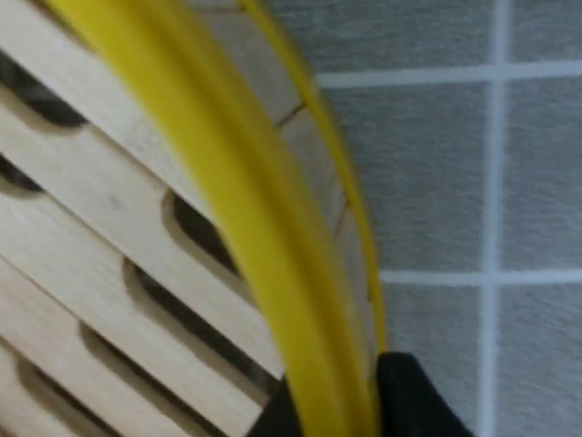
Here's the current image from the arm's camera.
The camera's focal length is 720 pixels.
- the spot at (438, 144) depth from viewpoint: 13.3 centimetres.
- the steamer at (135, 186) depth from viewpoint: 11.9 centimetres.
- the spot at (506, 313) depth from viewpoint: 14.0 centimetres.
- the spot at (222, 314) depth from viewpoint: 12.2 centimetres.
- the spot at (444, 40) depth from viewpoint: 12.7 centimetres.
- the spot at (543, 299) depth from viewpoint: 13.8 centimetres.
